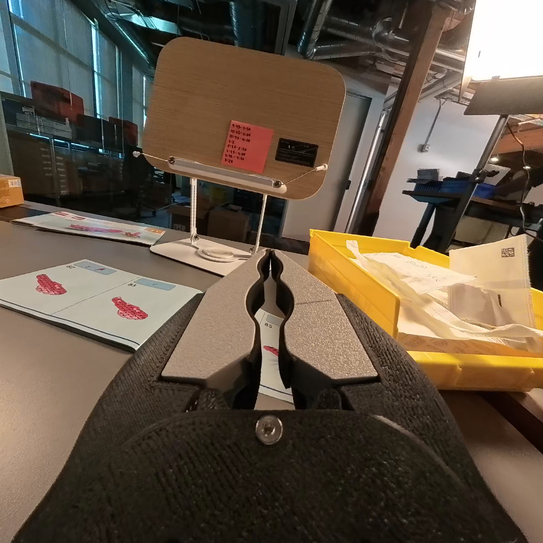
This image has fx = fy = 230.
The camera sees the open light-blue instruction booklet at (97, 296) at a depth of 10 inches.
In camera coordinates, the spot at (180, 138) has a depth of 16 inches.
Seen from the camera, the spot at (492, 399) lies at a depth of 9 inches.
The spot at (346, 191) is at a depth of 156 inches.
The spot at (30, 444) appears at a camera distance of 5 inches.
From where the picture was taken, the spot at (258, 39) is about 135 inches away.
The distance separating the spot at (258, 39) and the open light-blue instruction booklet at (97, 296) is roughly 186 inches.
